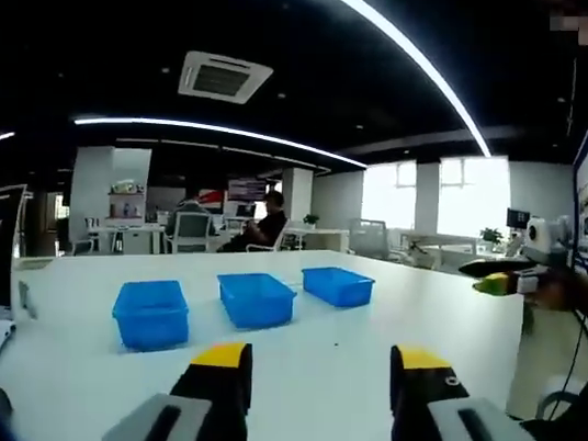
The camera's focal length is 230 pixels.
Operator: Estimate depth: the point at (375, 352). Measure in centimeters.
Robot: 28
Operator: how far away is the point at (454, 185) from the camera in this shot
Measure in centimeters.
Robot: 394
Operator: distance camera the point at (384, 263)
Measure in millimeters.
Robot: 1030
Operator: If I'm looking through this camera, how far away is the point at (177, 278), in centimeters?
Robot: 61
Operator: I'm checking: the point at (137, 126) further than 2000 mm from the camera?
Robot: yep
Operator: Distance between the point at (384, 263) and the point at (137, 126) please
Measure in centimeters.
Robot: 454
